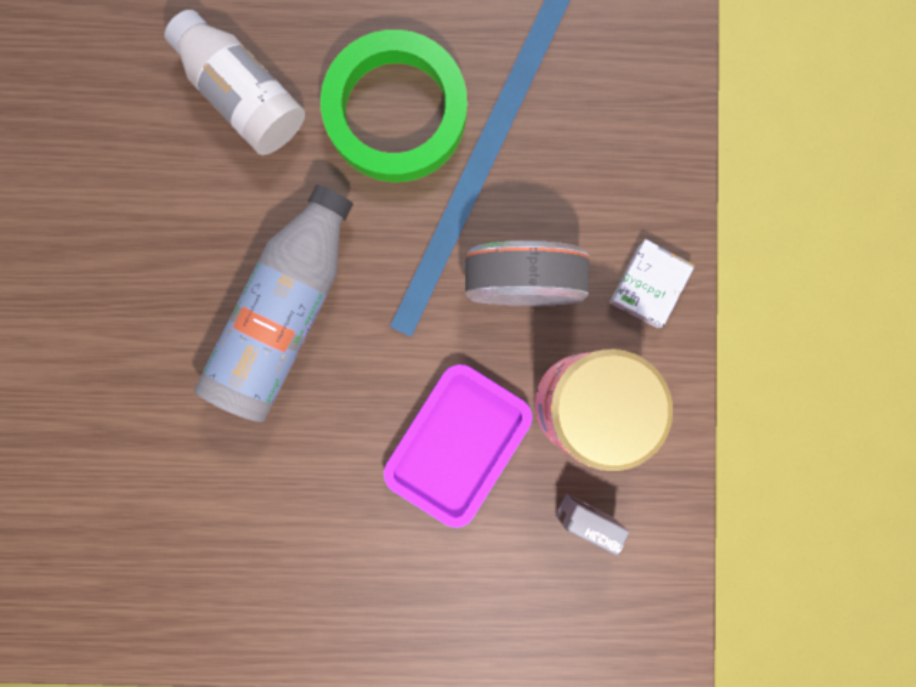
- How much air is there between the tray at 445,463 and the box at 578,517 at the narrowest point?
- 51 millimeters
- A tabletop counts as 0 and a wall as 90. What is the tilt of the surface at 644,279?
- 0°
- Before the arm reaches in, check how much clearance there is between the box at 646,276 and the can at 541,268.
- 28 millimeters
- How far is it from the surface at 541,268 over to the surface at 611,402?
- 97 millimeters
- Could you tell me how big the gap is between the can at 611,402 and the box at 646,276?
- 39 millimeters
